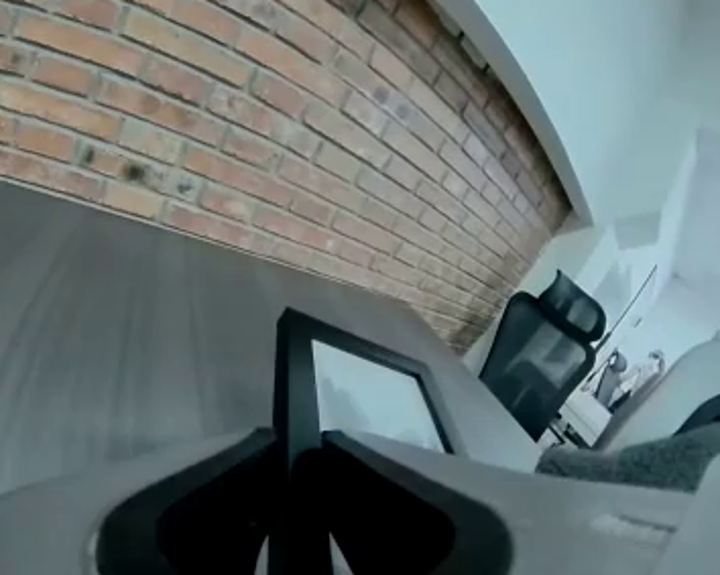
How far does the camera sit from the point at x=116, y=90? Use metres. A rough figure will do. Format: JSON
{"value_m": 0.36}
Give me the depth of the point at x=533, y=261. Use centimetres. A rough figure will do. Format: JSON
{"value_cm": 142}
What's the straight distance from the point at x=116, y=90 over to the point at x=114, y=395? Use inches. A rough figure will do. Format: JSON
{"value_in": 20}
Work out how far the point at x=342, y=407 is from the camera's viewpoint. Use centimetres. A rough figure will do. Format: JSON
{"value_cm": 14}
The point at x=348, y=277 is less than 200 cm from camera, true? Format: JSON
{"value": true}
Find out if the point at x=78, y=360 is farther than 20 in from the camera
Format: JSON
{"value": false}
